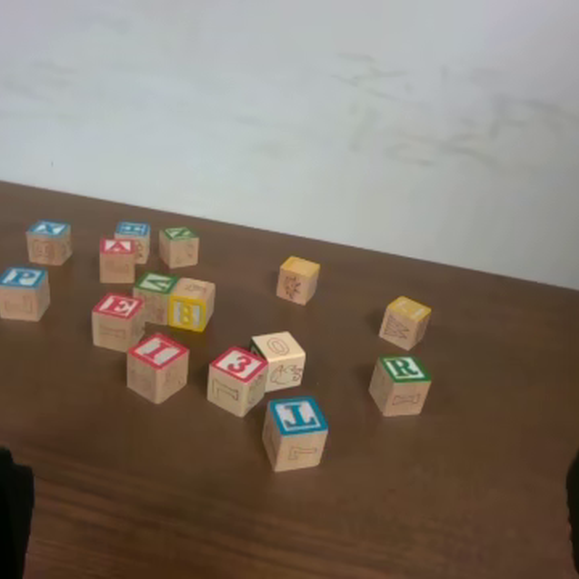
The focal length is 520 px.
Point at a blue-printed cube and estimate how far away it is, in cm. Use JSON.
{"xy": [24, 287], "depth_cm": 39.6}
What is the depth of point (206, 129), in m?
0.588
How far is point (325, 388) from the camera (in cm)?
39.2
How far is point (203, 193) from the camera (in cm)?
62.7
